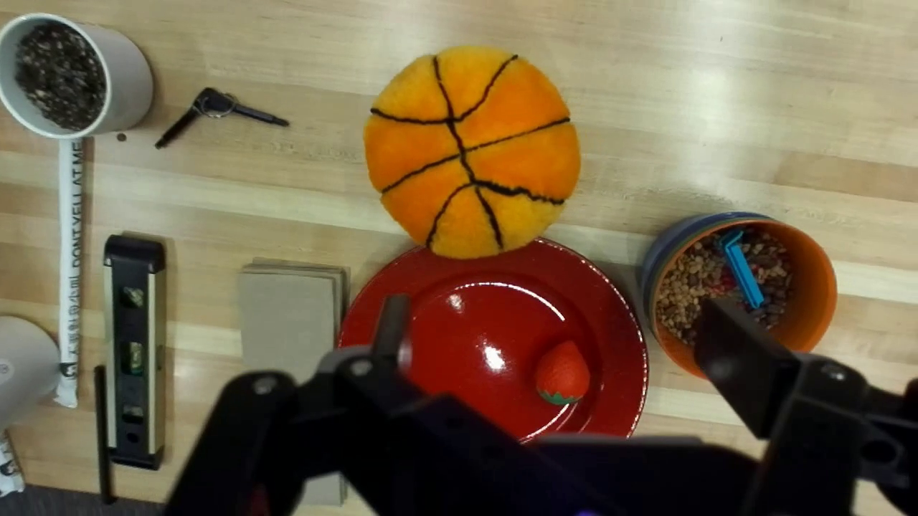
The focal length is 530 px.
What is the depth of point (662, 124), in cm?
38.9
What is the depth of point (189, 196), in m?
0.417
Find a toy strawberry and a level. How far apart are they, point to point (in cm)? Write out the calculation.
Toy strawberry: pixel (563, 373), depth ≈ 41.5 cm
Level: pixel (134, 351), depth ≈ 44.6 cm
Difference in the image plane ≈ 35.8 cm
Depth difference = 44.6 - 41.5 = 3.1 cm
Total distance = √(difference in the image plane² + depth difference²) = √(35.8² + 3.1²) = 35.9 cm
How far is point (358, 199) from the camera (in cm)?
41.3
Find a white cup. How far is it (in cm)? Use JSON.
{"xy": [130, 78], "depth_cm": 36.4}
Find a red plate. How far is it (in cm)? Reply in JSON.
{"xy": [460, 322], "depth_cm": 43.5}
